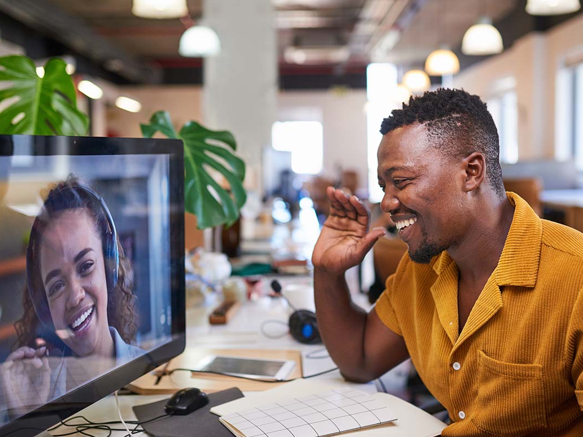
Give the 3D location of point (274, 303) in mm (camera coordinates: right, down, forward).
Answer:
(-65, 320, 2349)

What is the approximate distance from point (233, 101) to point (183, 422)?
5.41 meters

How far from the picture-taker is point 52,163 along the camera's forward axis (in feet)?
2.94

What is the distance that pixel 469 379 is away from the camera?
1157 mm

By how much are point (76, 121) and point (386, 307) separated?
108 centimetres

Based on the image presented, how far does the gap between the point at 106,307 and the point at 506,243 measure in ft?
2.35

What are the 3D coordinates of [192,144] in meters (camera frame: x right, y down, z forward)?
(-0.30, -0.23, 1.93)

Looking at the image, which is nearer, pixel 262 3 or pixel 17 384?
pixel 17 384

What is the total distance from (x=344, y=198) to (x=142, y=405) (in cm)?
64

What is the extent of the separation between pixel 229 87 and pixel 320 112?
8.91 meters

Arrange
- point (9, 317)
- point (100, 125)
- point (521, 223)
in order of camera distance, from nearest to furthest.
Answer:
point (9, 317) < point (521, 223) < point (100, 125)

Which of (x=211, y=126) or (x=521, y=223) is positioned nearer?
(x=521, y=223)

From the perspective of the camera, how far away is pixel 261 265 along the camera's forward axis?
297 cm

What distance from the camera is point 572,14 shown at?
801 centimetres

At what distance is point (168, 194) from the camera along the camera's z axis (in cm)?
120

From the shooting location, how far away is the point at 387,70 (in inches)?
594

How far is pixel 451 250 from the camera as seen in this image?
122cm

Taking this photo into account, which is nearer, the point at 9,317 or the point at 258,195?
the point at 9,317

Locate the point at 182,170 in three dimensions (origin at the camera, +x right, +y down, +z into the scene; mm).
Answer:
(-219, -96, 1250)

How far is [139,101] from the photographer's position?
14802mm

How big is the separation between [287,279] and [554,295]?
5.97 ft

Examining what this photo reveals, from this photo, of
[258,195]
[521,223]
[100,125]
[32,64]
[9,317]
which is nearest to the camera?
[9,317]

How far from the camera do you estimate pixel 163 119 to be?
191 cm
